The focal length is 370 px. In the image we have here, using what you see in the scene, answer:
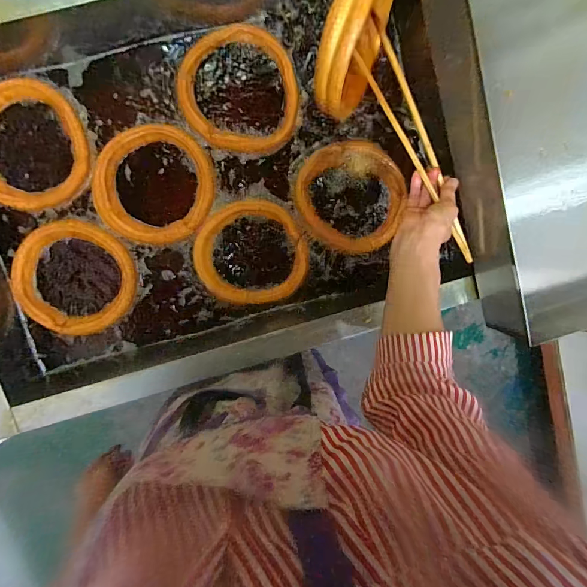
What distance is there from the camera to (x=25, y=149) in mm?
589

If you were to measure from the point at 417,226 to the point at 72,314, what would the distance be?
570mm

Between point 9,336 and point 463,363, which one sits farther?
point 463,363

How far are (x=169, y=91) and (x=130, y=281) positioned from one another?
31.6 cm

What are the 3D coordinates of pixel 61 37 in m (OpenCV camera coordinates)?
(-0.353, -0.390, 0.557)

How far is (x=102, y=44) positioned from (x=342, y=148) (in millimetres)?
414

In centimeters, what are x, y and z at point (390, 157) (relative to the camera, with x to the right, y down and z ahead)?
(16.9, -23.5, 63.4)

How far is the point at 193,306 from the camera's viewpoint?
0.643 metres

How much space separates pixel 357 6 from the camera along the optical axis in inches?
18.02

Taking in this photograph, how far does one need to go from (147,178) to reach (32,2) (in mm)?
254

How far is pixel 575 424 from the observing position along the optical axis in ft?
4.301

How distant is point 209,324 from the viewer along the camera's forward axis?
64.9 centimetres

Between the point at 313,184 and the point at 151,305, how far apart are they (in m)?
0.348

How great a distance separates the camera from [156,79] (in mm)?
589

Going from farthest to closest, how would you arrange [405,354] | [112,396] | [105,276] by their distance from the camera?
[105,276] → [112,396] → [405,354]

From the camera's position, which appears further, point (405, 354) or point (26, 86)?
point (26, 86)

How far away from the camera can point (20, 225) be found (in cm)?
59.3

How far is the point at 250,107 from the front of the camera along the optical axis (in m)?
0.608

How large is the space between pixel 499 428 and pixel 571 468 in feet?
0.803

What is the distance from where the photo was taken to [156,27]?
0.573 meters

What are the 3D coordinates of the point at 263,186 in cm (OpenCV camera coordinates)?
(-5.2, -18.2, 62.3)

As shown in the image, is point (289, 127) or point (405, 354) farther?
point (289, 127)

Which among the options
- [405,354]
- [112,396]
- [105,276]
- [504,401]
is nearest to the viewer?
[405,354]
